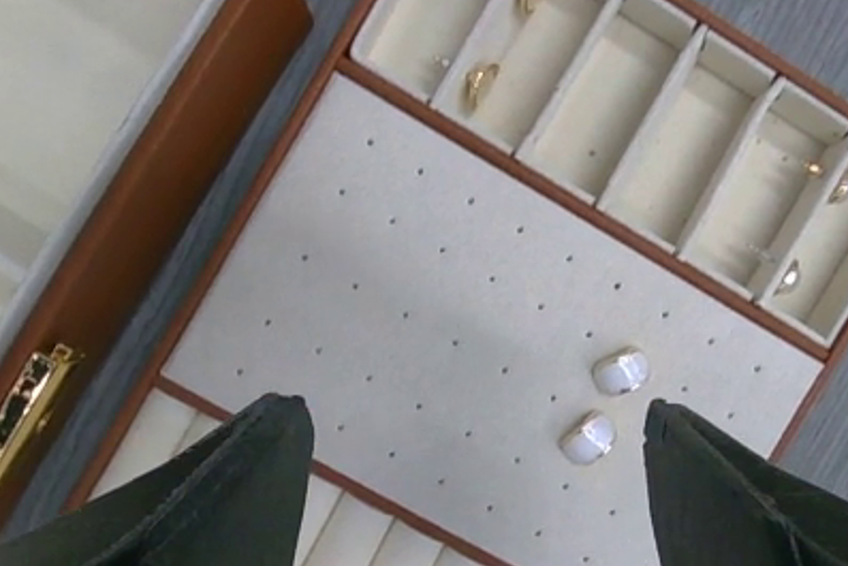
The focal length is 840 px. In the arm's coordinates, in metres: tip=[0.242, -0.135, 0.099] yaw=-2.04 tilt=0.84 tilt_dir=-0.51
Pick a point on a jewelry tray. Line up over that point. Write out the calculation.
Jewelry tray: at (430, 265)
Where the gripper would land: (463, 375)
Offset right in the picture ≈ -0.009 m
Offset up in the picture ≈ 0.028 m
Picture right, in the arm's axes = (cos(yaw), sin(yaw)) = (cos(-2.04), sin(-2.04)) = (-0.452, -0.892)
Picture up, in the arm's axes = (-sin(yaw), cos(yaw)) = (0.892, -0.452)
Move = offset right × picture right + offset up × picture up = -0.009 × (-0.452, -0.892) + 0.028 × (0.892, -0.452) = (0.029, -0.005) m
New position = tip + move = (0.242, -0.135) + (0.029, -0.005) = (0.271, -0.140) m
Distance to move = √(0.029² + (-0.005)²) = 0.029 m
Already lined up (within 0.02 m)? 0.029 ≥ 0.02, so no
